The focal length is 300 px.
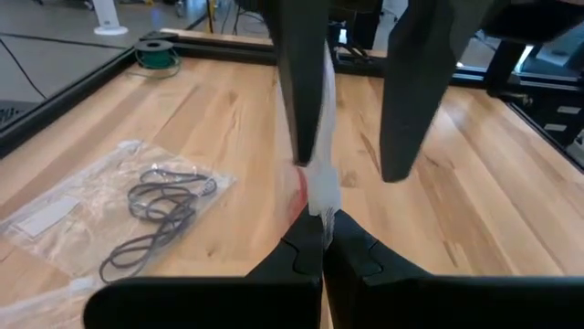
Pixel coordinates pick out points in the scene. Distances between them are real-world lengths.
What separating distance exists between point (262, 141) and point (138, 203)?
0.552 ft

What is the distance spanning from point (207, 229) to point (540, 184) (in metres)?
0.41

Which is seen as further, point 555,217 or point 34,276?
point 555,217

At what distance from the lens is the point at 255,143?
389mm

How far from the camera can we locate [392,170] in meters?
0.09

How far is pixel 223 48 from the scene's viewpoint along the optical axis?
613 millimetres

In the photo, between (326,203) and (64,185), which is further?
(64,185)

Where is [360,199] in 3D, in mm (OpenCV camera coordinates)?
(73, 35, 324)

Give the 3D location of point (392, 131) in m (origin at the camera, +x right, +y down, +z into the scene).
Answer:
(0.030, -0.011, 0.091)

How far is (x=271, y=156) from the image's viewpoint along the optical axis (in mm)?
369

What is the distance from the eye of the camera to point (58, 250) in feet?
0.79

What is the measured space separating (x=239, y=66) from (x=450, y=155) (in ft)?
1.37

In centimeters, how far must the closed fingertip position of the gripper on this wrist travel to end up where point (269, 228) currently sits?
18.0

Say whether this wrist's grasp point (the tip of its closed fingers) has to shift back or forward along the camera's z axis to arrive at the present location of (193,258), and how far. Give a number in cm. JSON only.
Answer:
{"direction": "forward", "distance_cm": 13.9}

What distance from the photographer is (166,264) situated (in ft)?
0.79

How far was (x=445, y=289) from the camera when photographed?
0.04 metres

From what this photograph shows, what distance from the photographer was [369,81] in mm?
589

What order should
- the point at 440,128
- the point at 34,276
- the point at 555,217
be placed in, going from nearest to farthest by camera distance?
the point at 34,276 < the point at 555,217 < the point at 440,128

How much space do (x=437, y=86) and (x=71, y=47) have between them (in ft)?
10.98

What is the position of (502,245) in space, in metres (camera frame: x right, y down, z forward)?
(0.207, 0.078, 0.291)

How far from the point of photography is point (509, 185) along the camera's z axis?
0.37 m

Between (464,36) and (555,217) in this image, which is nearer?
(464,36)

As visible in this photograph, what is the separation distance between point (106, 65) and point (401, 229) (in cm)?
53.0

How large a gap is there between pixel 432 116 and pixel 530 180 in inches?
15.85

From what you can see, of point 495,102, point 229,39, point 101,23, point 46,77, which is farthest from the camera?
point 101,23

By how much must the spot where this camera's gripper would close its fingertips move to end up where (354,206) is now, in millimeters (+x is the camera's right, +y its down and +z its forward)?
(54, 23, 205)

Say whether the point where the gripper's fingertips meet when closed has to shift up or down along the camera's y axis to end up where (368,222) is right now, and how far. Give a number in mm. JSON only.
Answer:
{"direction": "down", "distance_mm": 37}
